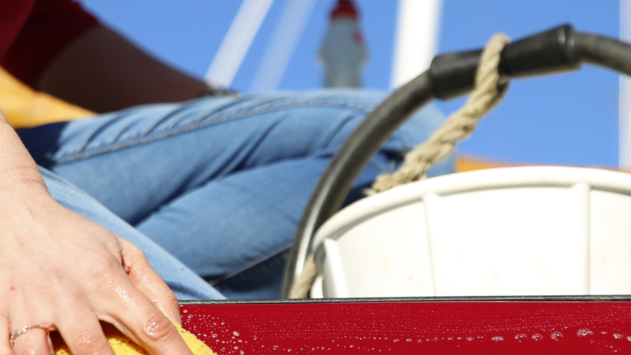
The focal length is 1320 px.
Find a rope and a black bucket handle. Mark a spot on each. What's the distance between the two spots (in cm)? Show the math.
Rope: at (436, 141), depth ≈ 104.0 cm
Black bucket handle: at (525, 66), depth ≈ 106.8 cm
Gap across the image ≈ 9.6 cm
Depth gap = 106.8 - 104.0 = 2.8 cm
Total distance = √(gap across the image² + depth gap²) = √(9.6² + 2.8²) = 10.0 cm
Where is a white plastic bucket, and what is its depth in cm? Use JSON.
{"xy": [516, 238], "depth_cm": 95.0}
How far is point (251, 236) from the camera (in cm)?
131.0
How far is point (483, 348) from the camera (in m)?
0.738
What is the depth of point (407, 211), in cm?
98.4
